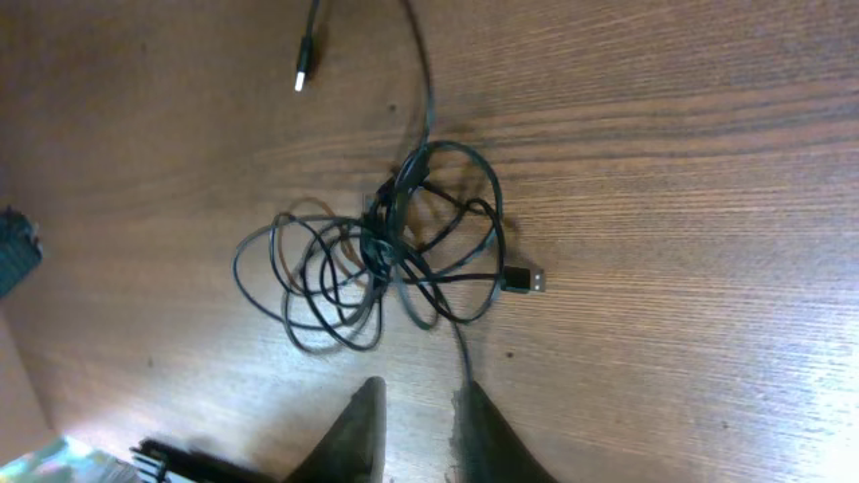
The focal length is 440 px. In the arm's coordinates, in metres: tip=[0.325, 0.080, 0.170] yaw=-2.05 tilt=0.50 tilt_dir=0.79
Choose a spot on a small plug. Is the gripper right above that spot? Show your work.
Small plug: at (305, 51)
Where the gripper would land: (574, 222)
Offset right in the picture ≈ -0.186 m
Offset up in the picture ≈ 0.100 m
Picture right, in the arm's axes = (cos(yaw), sin(yaw)) = (cos(-2.05), sin(-2.05)) = (-0.461, -0.887)
Picture up, in the arm's axes = (-sin(yaw), cos(yaw)) = (0.887, -0.461)
Move = offset right × picture right + offset up × picture up = -0.186 × (-0.461, -0.887) + 0.100 × (0.887, -0.461) = (0.174, 0.119) m
New position = tip + move = (0.325, 0.080) + (0.174, 0.119) = (0.499, 0.199) m
Distance to move = √(0.174² + 0.119²) = 0.211 m
Lined up (within 0.02 m)? 0.211 ≥ 0.02, so no
